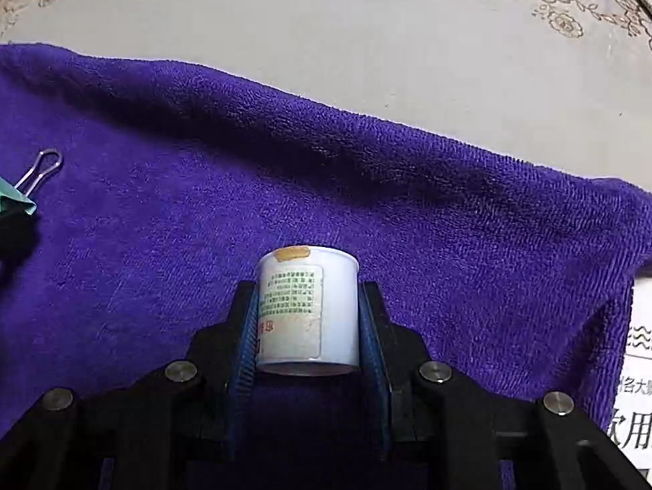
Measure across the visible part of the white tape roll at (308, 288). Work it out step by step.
Physical size ~ 2.5 cm
Edge pixels: (259, 311), (357, 311)
Apparent size = 357 - 259 = 98 px
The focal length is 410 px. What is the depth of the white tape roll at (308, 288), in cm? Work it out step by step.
Distance = focal length * physical size / apparent size = 410 * 2.5 / 98 = 10.5 cm
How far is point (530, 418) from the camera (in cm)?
6.3
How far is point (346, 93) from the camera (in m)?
0.178
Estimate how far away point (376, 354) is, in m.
0.083
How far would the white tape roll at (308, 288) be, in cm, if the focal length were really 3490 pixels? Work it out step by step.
Distance = focal length * physical size / apparent size = 3490 * 2.5 / 98 = 89.0 cm
